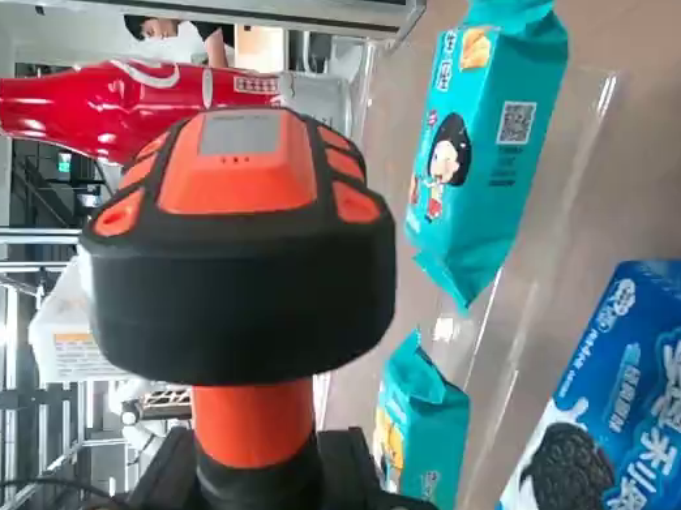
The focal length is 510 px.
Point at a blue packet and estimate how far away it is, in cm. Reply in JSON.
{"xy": [500, 64], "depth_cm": 17.4}
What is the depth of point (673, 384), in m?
0.15
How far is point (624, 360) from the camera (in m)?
0.17
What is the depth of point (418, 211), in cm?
22.8
